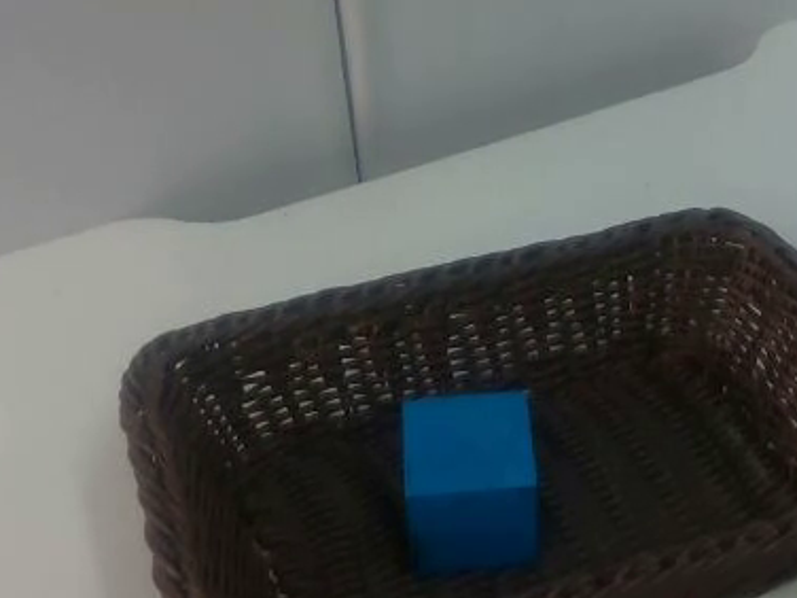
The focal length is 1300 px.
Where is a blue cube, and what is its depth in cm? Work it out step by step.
Pixel: (469, 480)
Endpoints: (463, 395), (478, 571)
Span in the image = √((478 - 463)² + (571 - 395)²) = 177 px
Actual span ≈ 7.0 cm
Depth = focal length × actual span / span in the image = 1300 × 7.0 / 177 = 51.4 cm
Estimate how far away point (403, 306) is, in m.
0.555
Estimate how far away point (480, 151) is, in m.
0.750
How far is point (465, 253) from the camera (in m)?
0.684
